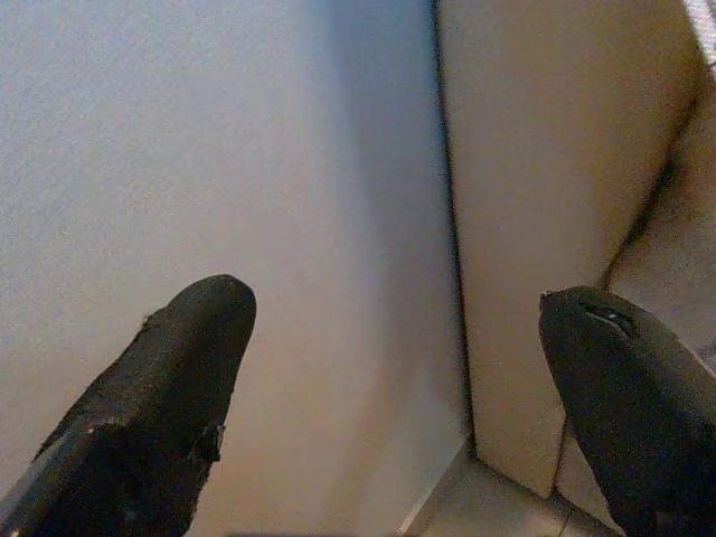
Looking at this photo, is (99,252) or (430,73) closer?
(99,252)

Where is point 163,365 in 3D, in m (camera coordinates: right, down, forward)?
(-0.028, 0.014, 0.066)

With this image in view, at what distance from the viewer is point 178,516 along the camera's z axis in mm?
70

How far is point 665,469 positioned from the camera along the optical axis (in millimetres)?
63

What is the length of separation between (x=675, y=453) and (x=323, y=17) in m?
0.273

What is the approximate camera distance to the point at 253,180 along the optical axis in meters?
0.264

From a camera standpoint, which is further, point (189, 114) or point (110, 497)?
point (189, 114)

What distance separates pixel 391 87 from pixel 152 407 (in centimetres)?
30.3

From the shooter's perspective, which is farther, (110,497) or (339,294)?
(339,294)

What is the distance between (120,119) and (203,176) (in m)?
0.047

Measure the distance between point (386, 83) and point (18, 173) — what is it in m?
0.223

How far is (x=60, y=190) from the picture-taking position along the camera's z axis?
197 millimetres

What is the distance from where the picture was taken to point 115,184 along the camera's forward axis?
212 millimetres

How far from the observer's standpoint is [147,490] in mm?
63

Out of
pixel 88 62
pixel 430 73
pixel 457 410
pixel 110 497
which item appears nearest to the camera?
pixel 110 497

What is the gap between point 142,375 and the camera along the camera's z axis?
0.212ft

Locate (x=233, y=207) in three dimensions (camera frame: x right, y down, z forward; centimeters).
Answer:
(-7.1, -3.5, 26.1)

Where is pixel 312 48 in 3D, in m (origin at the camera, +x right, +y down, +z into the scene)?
(-0.027, -0.127, 0.266)

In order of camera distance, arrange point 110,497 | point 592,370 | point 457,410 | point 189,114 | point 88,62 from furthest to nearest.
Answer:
point 457,410 → point 189,114 → point 88,62 → point 592,370 → point 110,497

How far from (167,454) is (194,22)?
0.209 meters

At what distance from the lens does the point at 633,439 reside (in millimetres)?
69

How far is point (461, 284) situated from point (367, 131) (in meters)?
0.253

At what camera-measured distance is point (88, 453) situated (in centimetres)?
5.5
